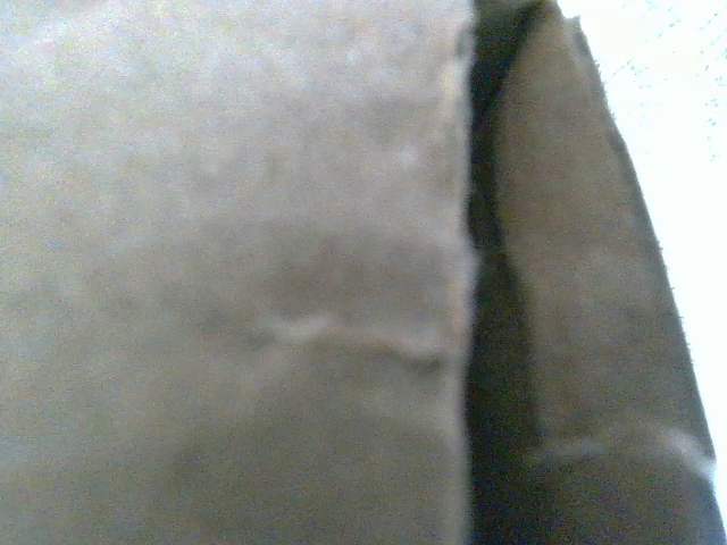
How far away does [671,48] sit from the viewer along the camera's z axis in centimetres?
10.0

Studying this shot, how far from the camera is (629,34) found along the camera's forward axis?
0.329 ft

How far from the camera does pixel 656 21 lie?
0.10m

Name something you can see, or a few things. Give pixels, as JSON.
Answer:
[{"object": "box", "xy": [227, 283]}]

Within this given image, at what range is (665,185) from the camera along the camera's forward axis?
11.3 centimetres

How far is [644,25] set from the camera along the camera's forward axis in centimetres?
9.9

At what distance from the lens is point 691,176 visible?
0.11 m

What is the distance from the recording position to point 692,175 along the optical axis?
0.11m
